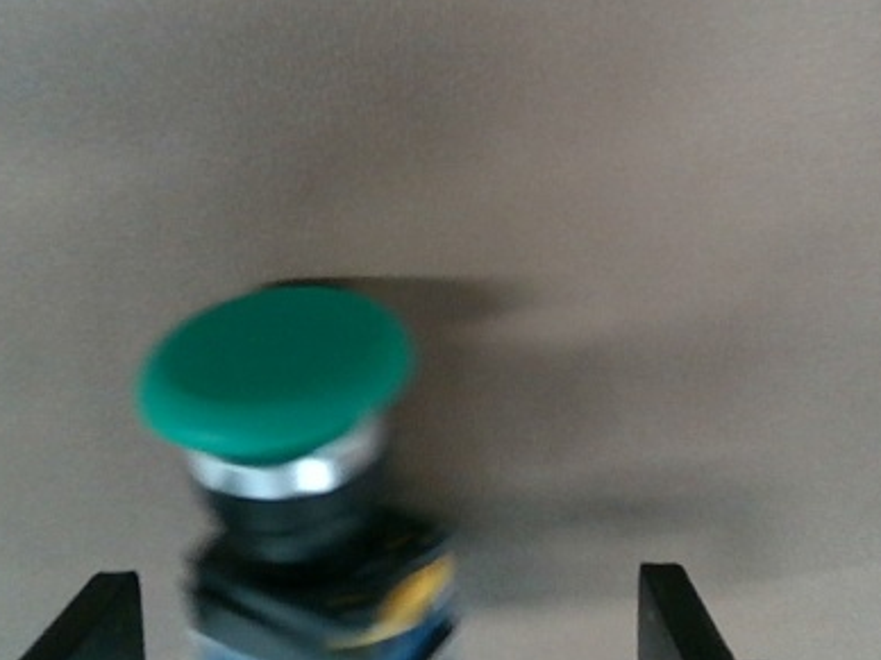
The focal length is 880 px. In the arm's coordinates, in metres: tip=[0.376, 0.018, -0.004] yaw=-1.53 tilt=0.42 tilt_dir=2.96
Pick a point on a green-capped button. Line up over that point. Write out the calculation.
Green-capped button: pixel (257, 382)
Spot straight below the gripper: (394, 589)
Offset right in the image ~ -0.012 m
Offset up in the image ~ 0.063 m
Image right, in the arm's axes = (cos(yaw), sin(yaw)) = (cos(-1.53), sin(-1.53)) = (0.041, -0.999)
Image up, in the arm's axes = (-sin(yaw), cos(yaw)) = (0.999, 0.041)
Move = offset right * image right + offset up * image up = -0.012 * (0.041, -0.999) + 0.063 * (0.999, 0.041) = (0.062, 0.015) m
Target = tip + move = (0.376, 0.018) + (0.062, 0.015) = (0.438, 0.033) m
Distance to move = sqrt(0.062**2 + 0.015**2) = 0.064 m
Lined up before the move (within 0.02 m)? 0.064 >= 0.02, so no
